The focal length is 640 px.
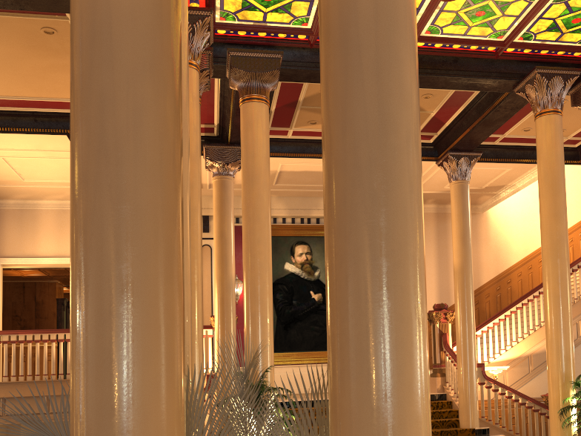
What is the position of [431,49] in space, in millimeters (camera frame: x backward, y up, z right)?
(-8773, 2167, 1825)

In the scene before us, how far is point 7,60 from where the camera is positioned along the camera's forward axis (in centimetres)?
907

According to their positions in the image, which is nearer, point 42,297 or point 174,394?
point 174,394

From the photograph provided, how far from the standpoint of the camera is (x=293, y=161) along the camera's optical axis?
44.2 feet

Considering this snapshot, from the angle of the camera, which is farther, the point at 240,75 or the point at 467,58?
the point at 467,58

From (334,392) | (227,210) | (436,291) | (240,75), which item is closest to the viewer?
(334,392)

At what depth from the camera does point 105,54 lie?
2.13m

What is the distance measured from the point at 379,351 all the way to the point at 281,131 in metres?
9.76

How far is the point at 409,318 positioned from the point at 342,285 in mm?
249

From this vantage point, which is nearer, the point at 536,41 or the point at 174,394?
the point at 174,394

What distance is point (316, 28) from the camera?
819cm

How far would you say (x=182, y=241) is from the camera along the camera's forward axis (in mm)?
2175

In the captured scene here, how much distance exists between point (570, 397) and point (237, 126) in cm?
635

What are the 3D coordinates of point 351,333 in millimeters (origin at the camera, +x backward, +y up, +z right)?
(-2057, -371, 203)

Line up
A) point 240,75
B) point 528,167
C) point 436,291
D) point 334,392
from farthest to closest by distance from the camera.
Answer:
point 436,291 > point 528,167 > point 240,75 > point 334,392

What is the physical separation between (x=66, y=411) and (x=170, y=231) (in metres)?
0.83

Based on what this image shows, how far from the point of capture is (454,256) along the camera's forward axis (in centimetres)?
1154

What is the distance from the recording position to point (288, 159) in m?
13.4

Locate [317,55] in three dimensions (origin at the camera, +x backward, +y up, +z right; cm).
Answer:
(-868, 203, 34)

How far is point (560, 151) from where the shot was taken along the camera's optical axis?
28.1 ft

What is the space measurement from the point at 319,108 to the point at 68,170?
19.4 feet

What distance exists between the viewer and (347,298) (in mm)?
2090

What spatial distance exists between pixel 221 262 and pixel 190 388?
8.10m
